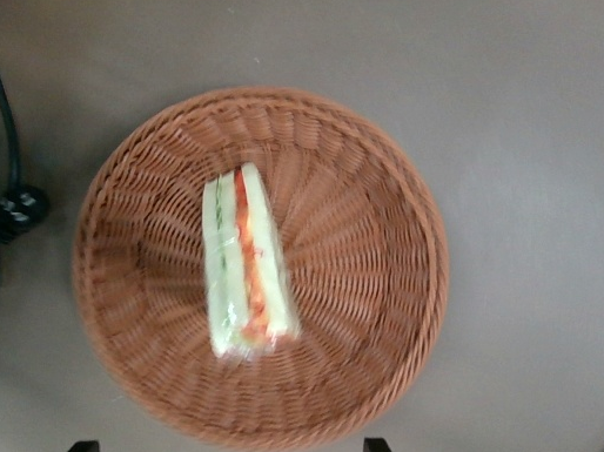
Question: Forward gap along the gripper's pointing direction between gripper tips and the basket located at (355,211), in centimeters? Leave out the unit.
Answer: 23.1

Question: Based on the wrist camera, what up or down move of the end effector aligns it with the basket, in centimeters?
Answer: up 6.0

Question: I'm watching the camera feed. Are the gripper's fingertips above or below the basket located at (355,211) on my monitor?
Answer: below

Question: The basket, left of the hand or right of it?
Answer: right

